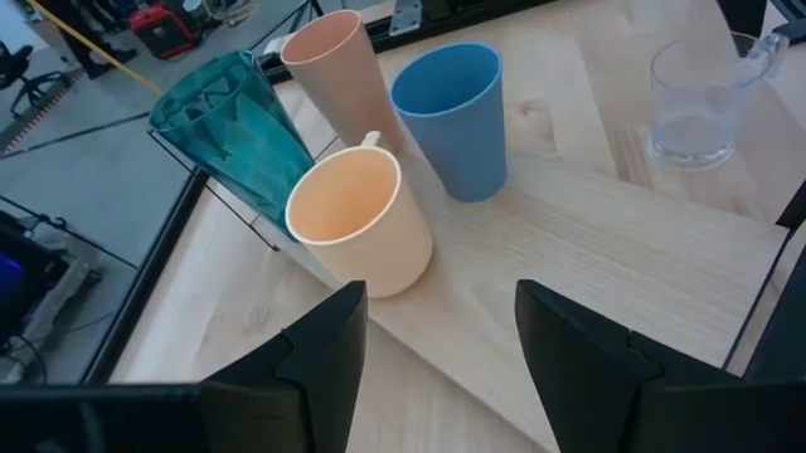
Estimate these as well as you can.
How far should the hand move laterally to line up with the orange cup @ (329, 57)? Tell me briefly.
Best guess: 0.071 m left.
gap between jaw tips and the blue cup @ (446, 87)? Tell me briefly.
0.249 m away.
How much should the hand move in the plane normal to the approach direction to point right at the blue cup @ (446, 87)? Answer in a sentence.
Go 0.020 m right and 0.052 m up.
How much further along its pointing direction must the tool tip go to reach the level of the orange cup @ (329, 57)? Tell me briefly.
0.248 m.
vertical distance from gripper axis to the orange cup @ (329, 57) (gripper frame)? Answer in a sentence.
Shift 0.074 m up to line up.
